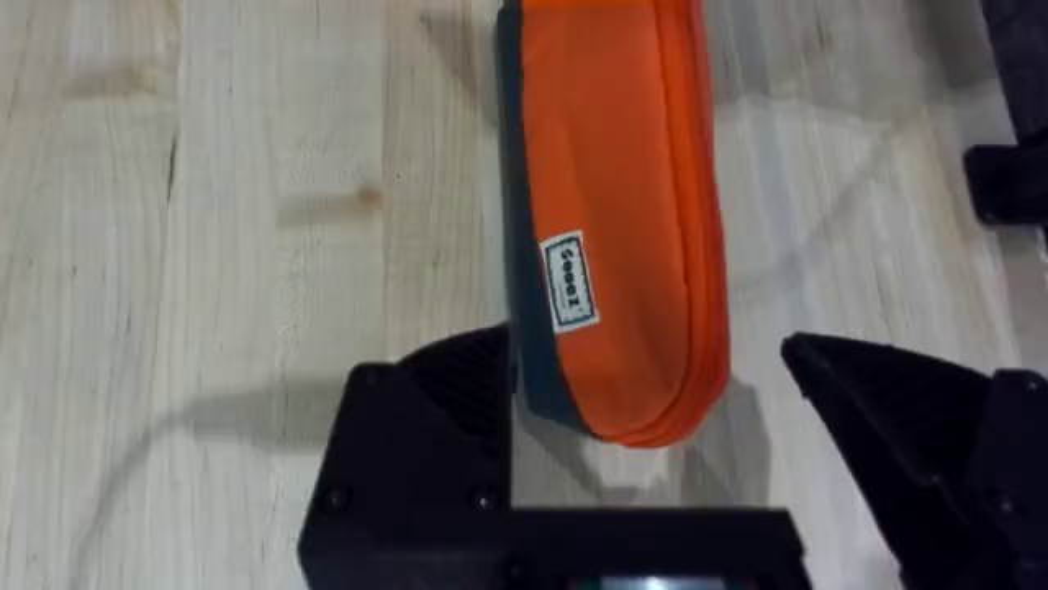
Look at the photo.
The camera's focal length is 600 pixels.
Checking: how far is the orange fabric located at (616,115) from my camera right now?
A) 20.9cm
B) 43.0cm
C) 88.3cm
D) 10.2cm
A) 20.9cm
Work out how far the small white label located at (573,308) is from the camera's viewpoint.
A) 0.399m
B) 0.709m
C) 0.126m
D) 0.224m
D) 0.224m
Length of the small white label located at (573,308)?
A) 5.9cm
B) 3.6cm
B) 3.6cm
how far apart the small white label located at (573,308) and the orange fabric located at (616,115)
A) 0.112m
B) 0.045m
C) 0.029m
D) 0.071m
D) 0.071m
